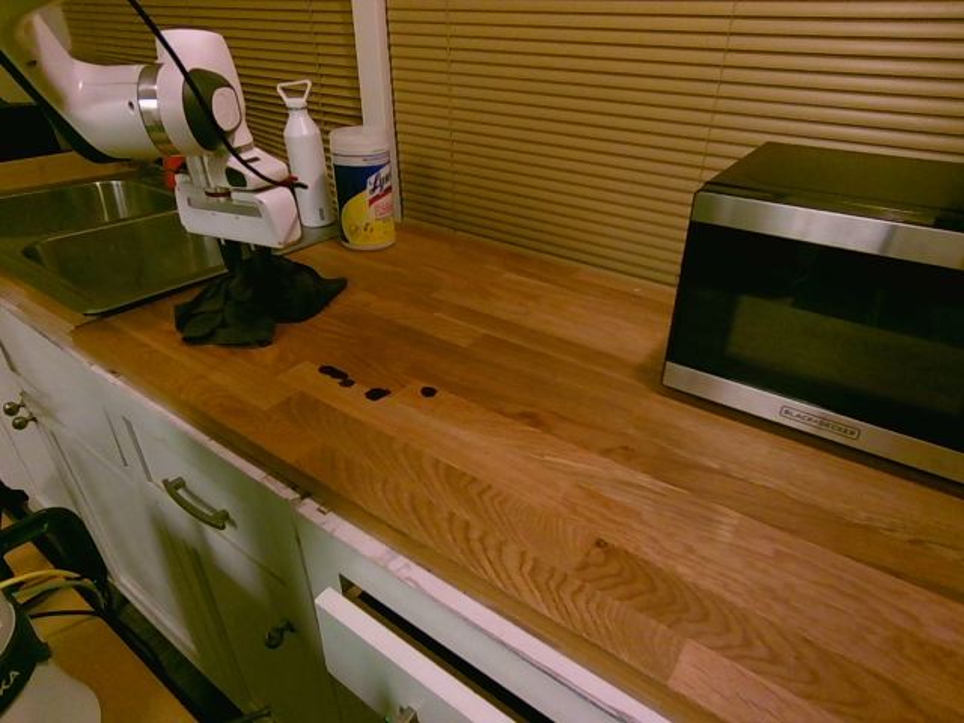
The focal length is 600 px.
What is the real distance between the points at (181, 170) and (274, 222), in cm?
18.8
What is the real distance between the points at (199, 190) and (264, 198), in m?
0.127
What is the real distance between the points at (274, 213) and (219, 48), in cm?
19.3
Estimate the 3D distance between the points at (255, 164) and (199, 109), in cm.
11.7
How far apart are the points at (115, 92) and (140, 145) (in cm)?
5.4
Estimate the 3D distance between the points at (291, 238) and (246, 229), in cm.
6.6
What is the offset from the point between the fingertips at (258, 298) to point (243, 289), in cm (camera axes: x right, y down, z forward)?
-2.0, -1.3, -0.6
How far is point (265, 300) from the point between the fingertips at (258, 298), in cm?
2.4
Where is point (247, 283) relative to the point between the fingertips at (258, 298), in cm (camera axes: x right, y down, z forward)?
-1.5, -2.2, -0.1
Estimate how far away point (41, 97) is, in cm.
59.1
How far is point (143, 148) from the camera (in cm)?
65.1
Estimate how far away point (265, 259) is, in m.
0.832
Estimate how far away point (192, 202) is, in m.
0.824
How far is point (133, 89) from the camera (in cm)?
61.9
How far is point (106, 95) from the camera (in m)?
0.618
